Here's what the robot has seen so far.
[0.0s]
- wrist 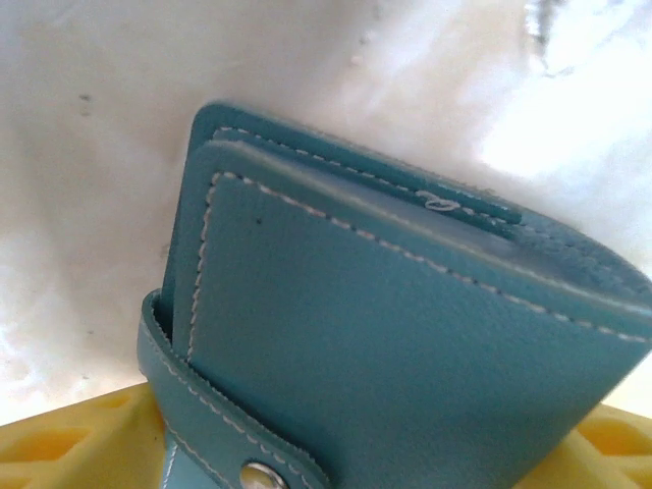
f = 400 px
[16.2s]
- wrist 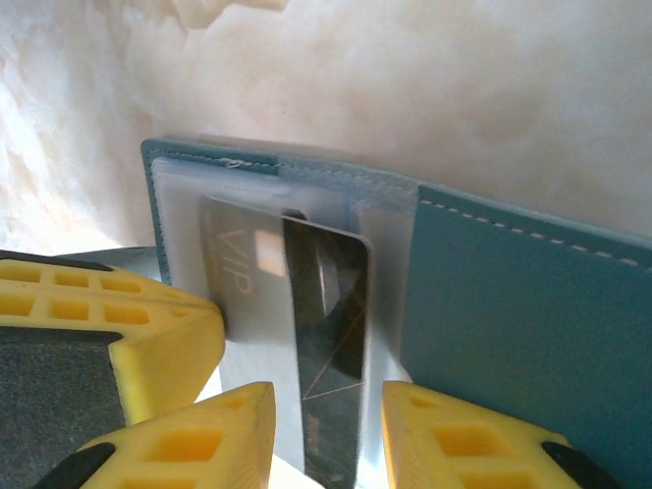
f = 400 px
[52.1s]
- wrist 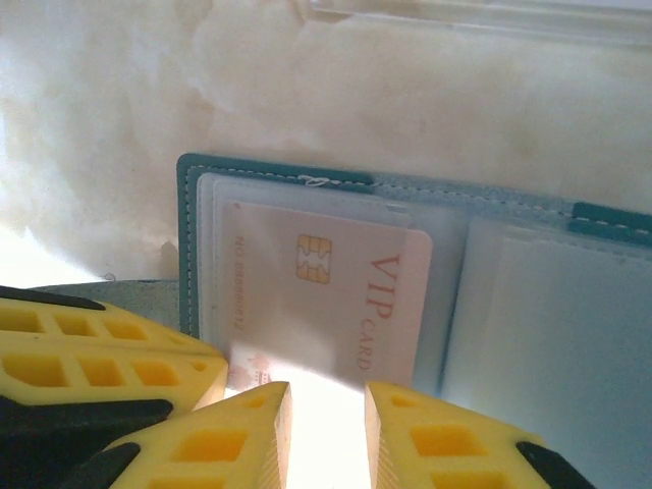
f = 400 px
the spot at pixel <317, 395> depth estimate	0.107 meters
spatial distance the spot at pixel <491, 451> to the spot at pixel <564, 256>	0.043 meters
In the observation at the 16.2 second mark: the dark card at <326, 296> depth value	0.095 meters
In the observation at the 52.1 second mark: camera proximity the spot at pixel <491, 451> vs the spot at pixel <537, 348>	the spot at pixel <491, 451>
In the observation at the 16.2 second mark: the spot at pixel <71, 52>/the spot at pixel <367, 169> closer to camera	the spot at pixel <367, 169>
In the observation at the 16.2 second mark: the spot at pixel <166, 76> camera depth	0.119 meters
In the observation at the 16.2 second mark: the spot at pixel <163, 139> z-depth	0.129 meters
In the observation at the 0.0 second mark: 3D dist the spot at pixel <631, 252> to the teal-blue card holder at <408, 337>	0.049 meters
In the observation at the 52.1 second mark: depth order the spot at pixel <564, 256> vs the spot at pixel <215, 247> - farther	the spot at pixel <215, 247>
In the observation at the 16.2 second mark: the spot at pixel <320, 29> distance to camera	0.086 meters
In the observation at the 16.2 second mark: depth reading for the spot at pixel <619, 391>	0.062 meters
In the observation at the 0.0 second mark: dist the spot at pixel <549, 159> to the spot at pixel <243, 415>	0.068 meters
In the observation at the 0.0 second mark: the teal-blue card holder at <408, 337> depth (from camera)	0.056 meters
